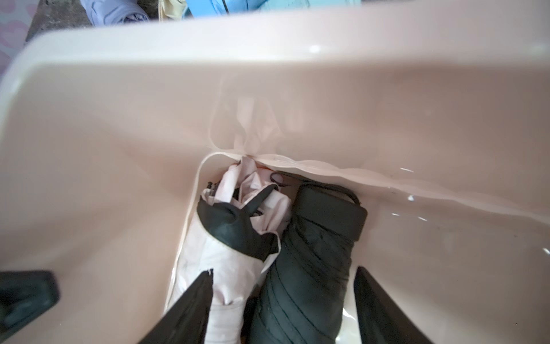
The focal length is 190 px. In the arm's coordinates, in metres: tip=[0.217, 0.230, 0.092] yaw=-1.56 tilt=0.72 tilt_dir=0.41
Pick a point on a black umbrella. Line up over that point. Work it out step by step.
Black umbrella: pixel (300, 302)
Where the gripper would land: (300, 263)
Error right in the picture ≈ 0.001 m
Error up in the picture ≈ -0.022 m
Picture right, in the arm's axes = (cos(yaw), sin(yaw)) = (cos(-1.56), sin(-1.56)) = (0.011, -1.000)
Picture up, in the arm's axes = (-sin(yaw), cos(yaw)) = (1.000, 0.011)
Move = error right × picture right + error up × picture up = 0.001 × (0.011, -1.000) + (-0.022) × (1.000, 0.011) = (-0.022, -0.001) m
Goal = tip + move = (0.217, 0.230) + (-0.022, -0.001) = (0.195, 0.229) m
Length of the move = √((-0.022)² + (-0.001)²) = 0.022 m
Already lined up (within 0.02 m)? 0.022 ≥ 0.02, so no
